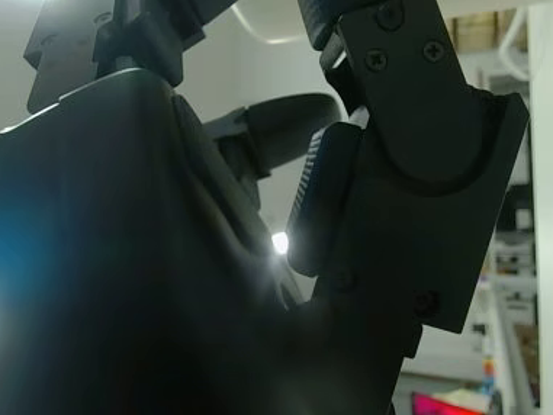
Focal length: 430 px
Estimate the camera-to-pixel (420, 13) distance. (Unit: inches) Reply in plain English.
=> About 2.7 inches.
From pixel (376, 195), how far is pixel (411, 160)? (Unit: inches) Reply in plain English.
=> It comes to 0.3 inches.
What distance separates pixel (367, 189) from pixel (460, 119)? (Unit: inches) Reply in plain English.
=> Around 0.8 inches.
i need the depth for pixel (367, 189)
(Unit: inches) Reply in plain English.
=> It's roughly 2.9 inches from the lens.
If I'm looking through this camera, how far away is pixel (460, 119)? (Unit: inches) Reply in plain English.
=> Roughly 2.7 inches.
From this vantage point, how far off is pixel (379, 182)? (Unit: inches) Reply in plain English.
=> Pixel (379, 182) sits about 2.9 inches away.
